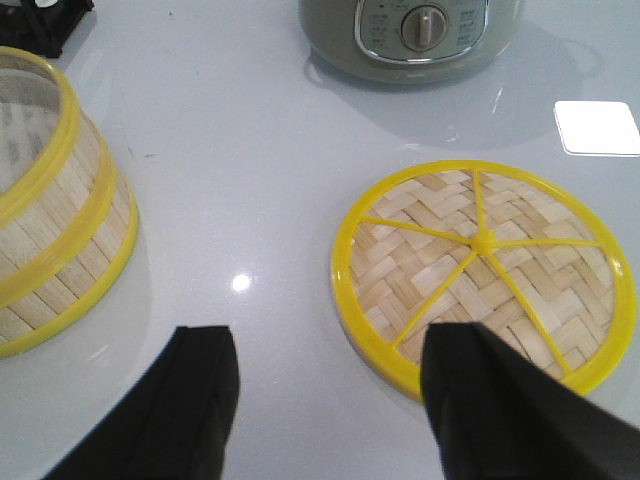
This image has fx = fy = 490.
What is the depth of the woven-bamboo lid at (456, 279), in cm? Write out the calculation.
Physical span ≈ 21.8 cm
Edge pixels: (332, 283), (631, 274)
Span in the image = sqrt((631 - 332)^2 + (283 - 274)^2) = 299 px
Depth = focal length * physical span / span in the image = 490 * 21.8 / 299 = 35.7 cm
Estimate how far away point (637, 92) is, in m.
0.511
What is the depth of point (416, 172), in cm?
43.1
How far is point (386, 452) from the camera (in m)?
0.315
